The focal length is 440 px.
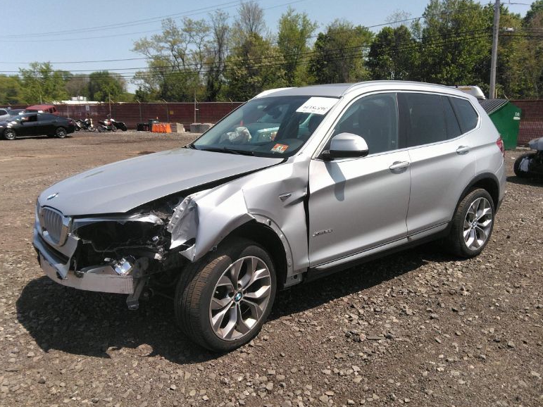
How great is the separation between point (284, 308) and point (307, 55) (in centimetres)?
7490

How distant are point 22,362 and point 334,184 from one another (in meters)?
2.59

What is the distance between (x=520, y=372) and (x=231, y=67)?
233 ft

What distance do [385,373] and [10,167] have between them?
13068mm

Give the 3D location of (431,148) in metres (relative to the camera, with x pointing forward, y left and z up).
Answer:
(4.35, -1.59, 0.55)

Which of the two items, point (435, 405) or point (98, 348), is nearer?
point (435, 405)

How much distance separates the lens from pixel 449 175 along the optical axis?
14.6ft

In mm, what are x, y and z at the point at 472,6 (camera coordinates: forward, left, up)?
(65053, -29813, 29245)

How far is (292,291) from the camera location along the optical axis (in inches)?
165

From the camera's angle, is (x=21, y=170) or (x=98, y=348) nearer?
(x=98, y=348)

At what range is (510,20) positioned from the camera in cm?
6907

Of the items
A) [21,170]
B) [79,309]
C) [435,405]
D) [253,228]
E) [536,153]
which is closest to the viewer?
[435,405]

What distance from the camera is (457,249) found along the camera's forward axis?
4.78 meters

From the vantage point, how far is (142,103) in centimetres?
3907

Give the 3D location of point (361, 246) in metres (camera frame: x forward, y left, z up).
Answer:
(3.77, -0.78, -0.37)

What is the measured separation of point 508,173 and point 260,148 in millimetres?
10171

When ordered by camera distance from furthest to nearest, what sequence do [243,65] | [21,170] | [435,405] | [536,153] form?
1. [243,65]
2. [21,170]
3. [536,153]
4. [435,405]

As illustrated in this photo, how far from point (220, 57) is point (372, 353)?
7440cm

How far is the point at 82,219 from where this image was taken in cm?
289

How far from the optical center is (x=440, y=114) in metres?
4.63

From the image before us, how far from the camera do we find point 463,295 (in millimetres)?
4102

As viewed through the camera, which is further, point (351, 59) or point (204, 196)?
point (351, 59)

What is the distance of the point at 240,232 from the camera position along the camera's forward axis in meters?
3.08
